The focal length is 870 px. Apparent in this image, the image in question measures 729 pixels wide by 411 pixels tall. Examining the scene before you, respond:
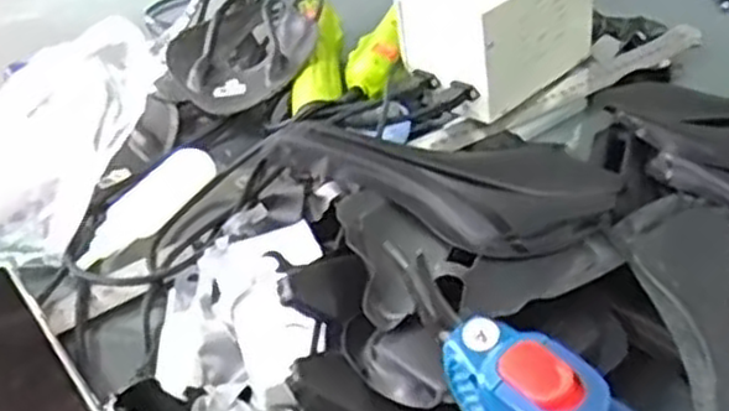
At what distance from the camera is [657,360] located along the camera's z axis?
47.8 centimetres

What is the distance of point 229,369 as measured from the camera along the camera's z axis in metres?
0.522

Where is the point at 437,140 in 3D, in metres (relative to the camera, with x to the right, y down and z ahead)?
(0.058, -0.052, 0.687)

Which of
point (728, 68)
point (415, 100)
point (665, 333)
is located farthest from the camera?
point (728, 68)

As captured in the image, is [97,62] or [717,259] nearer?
[717,259]

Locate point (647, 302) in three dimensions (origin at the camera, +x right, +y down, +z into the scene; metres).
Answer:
(0.161, 0.055, 0.489)

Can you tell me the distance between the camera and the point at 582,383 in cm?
22.9

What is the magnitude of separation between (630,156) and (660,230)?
0.117 metres

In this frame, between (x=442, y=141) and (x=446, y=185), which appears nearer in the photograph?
(x=446, y=185)

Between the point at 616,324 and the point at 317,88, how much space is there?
12.19 inches

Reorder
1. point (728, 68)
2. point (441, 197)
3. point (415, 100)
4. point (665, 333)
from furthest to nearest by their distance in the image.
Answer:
point (728, 68) > point (415, 100) > point (441, 197) > point (665, 333)

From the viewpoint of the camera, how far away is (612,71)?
0.758 meters

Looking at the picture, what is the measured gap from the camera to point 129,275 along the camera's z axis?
1.953 feet

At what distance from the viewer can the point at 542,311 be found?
0.487 meters

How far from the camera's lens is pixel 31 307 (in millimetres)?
556

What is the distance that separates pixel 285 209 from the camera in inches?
23.73

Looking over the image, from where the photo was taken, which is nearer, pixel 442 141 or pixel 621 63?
pixel 442 141

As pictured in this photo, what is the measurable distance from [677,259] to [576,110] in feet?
0.726

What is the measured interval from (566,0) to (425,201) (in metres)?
0.248

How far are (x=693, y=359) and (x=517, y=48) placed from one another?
0.301 meters

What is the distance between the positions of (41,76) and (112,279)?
0.140 metres

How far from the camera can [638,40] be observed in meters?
0.783

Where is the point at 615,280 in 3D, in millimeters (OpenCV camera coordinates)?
(144, 43, 494)
